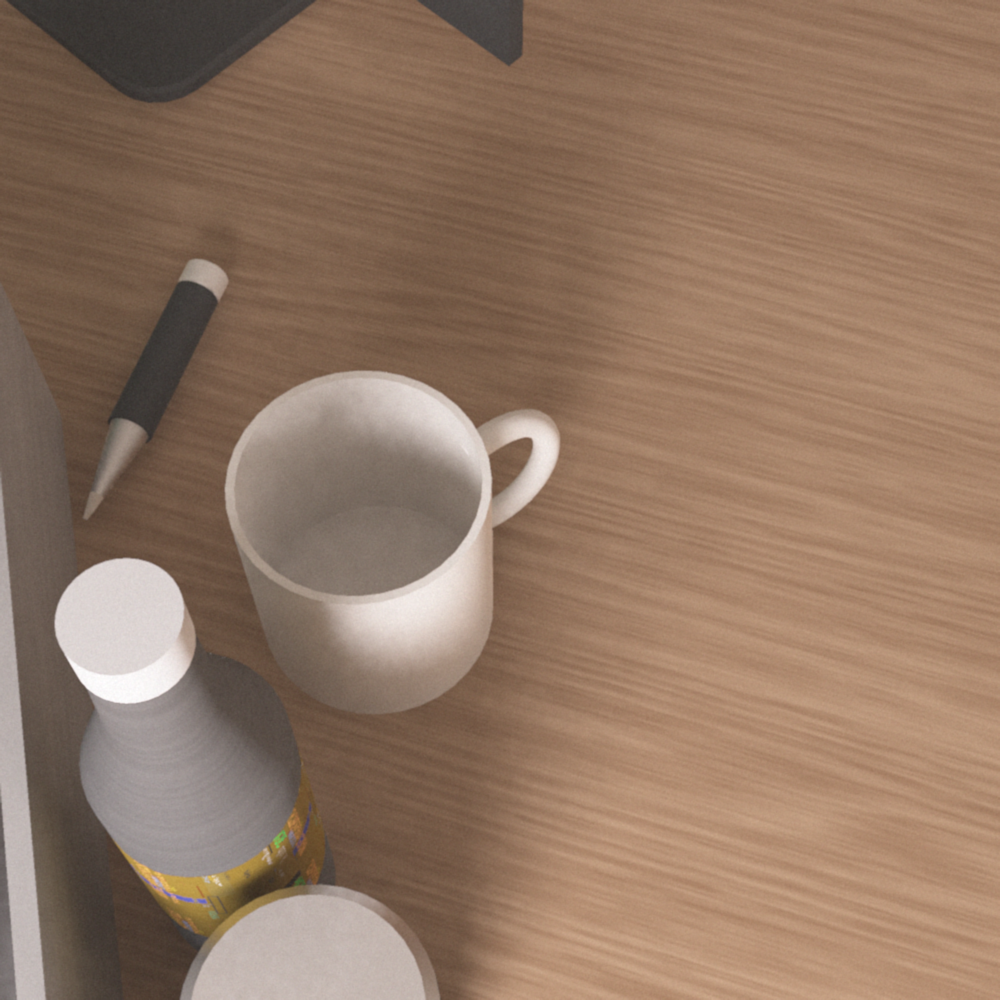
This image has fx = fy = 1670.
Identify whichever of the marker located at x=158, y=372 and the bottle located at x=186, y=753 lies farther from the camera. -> The marker
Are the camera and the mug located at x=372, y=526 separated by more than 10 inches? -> Yes
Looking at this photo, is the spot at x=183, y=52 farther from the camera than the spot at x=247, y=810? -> Yes
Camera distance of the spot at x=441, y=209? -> ~28.9 inches
